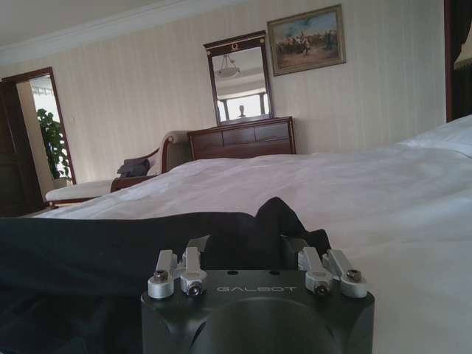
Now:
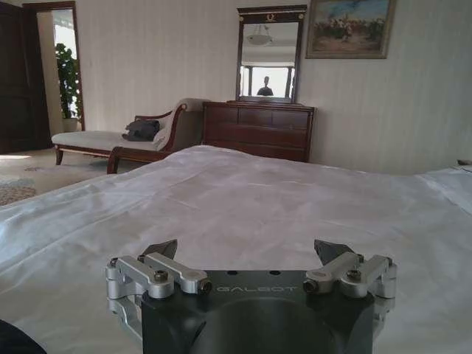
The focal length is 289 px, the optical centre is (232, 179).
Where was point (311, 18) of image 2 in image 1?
[271, 40]
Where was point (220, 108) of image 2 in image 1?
[205, 135]
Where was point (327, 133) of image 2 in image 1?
[309, 140]
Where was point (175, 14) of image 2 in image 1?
[147, 61]
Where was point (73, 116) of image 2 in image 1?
[62, 175]
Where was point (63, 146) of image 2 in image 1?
[58, 201]
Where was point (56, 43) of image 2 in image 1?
[37, 110]
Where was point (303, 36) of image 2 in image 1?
[267, 57]
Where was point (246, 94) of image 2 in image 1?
[226, 120]
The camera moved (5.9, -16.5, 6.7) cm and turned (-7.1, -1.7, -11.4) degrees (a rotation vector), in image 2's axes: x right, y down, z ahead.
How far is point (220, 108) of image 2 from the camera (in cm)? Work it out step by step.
Match in image 1: (205, 135)
Lens distortion: small
Corrected for the turn = (205, 135) rotated by (7.1, 1.7, 11.4) degrees = (226, 94)
Shift in y = 94 - 108 = -14 px
Pixels from centre = 94 - 179 = -85 px
Depth = (focal length × move down - pixels from centre × move ahead) / shift = (289 × (-16.5) - (-85) × 6.7) / (-14) = (-4768.5 - (-569.5)) / (-14) = -4199 / (-14) = 299.9 cm
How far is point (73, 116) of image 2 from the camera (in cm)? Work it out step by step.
Match in image 1: (62, 175)
Lens distortion: small
Corrected for the turn = (62, 175) rotated by (7.1, 1.7, 11.4) degrees = (78, 107)
Shift in y = 107 - 116 = -9 px, too small to triangulate
Depth ≈ 496.9 cm
